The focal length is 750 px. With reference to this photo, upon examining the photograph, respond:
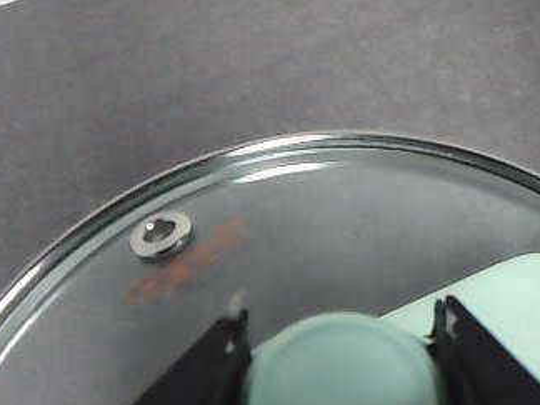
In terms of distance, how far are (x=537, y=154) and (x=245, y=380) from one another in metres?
0.423

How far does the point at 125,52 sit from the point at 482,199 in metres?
0.431

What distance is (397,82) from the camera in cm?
52.3

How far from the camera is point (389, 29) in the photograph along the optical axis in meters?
0.550

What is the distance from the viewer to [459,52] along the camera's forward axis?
0.534 metres

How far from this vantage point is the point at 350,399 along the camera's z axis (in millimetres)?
101

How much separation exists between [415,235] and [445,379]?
0.061 metres

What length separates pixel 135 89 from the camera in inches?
21.07

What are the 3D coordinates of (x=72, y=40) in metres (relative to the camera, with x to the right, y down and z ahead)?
(-0.143, -0.118, 0.561)

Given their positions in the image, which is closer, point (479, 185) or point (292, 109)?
point (479, 185)

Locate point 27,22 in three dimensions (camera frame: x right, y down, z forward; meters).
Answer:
(-0.179, -0.134, 0.574)

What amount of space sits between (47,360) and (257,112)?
0.380 m

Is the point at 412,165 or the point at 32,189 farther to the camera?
the point at 32,189

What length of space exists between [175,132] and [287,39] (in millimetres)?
111

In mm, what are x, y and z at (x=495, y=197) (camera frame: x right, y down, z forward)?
(49, -1, 163)

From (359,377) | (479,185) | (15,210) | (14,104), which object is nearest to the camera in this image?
(359,377)

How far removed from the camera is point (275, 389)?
102 mm

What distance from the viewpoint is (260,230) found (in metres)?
0.165

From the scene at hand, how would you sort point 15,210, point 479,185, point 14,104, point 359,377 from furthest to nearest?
point 14,104 > point 15,210 > point 479,185 > point 359,377

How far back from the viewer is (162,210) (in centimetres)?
16.6

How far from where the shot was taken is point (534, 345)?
0.490ft

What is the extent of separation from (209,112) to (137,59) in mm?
73
